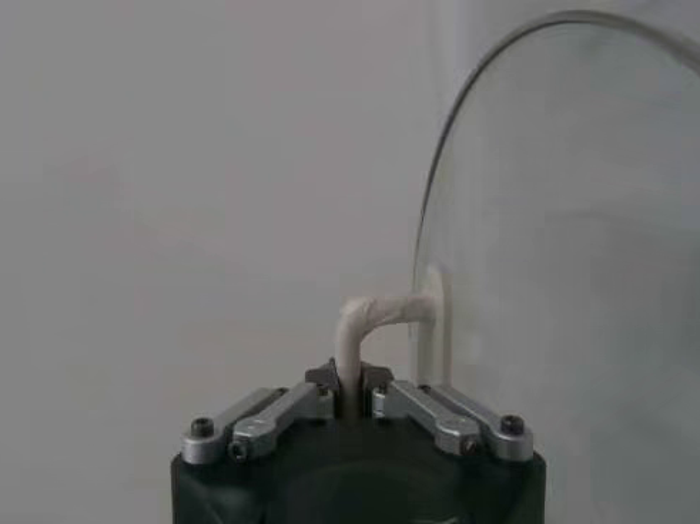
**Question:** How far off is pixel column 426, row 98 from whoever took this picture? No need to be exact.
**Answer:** Roughly 52 centimeters.

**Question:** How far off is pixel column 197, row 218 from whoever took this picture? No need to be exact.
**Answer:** Roughly 52 centimeters.

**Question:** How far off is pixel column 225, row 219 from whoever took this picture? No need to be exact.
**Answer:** Roughly 52 centimeters.

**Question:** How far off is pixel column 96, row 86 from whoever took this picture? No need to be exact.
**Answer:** Roughly 49 centimeters.

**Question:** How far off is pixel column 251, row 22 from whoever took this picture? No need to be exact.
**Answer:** Roughly 49 centimeters.

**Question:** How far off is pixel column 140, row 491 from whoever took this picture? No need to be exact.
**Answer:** Roughly 57 centimeters.

